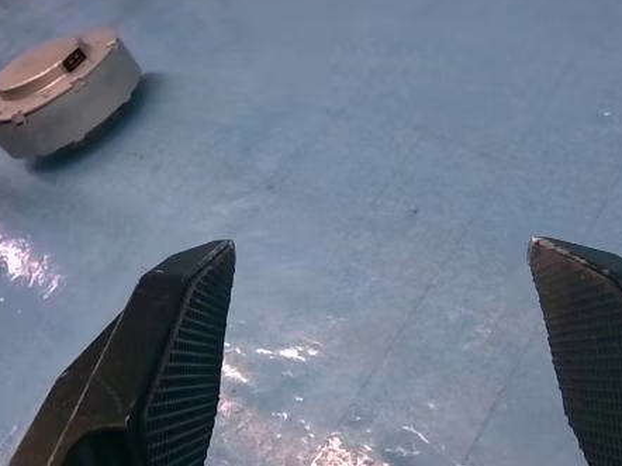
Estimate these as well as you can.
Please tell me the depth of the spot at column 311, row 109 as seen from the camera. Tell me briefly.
About 25.6 cm.
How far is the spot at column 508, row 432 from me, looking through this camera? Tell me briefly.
It's 13.5 cm away.
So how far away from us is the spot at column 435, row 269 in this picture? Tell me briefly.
Close to 17.4 cm.
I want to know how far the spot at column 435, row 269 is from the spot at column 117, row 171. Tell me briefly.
My estimate is 19.3 cm.
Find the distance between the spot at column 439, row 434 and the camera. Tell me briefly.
The spot at column 439, row 434 sits about 14.3 cm away.
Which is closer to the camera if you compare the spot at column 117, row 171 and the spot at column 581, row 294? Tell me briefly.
Closer: the spot at column 581, row 294
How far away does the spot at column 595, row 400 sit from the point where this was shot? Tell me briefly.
Approximately 8.1 cm.
